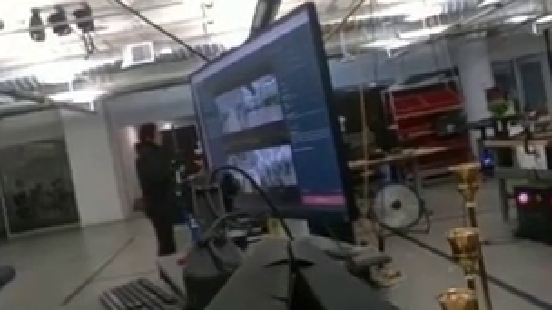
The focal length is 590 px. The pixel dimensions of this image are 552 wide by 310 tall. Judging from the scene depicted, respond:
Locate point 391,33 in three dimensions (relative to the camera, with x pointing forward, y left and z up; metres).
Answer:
(5.873, -1.113, 1.189)

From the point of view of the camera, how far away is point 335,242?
4.637ft

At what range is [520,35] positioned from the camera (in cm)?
597.2

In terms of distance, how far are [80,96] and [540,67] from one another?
4526 mm

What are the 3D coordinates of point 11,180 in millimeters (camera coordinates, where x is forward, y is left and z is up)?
(5622, 2621, -252)

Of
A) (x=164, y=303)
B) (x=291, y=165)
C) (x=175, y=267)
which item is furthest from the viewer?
(x=175, y=267)

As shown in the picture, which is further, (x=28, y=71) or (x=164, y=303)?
(x=28, y=71)

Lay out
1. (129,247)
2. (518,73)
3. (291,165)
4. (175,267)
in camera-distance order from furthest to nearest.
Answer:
(518,73)
(129,247)
(175,267)
(291,165)

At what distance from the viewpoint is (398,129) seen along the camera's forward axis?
19.879ft

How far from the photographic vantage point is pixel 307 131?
121.4 cm

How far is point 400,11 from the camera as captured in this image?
583.8 cm

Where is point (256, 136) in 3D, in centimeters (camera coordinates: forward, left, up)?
(141.5, 4.9, 4.3)

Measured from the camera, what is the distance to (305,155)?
4.056 feet

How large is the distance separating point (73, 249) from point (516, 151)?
4.420 m

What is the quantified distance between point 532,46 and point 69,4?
450.2cm

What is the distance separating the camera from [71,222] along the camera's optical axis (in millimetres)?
5773

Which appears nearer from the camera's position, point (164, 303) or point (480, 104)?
point (164, 303)

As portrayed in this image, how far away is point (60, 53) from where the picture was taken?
5484 mm

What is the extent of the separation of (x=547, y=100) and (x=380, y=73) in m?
1.659

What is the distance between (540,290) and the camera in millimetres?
3996

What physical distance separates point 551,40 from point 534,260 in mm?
2365

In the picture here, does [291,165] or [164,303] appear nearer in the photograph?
[291,165]

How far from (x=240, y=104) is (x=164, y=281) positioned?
0.547 meters
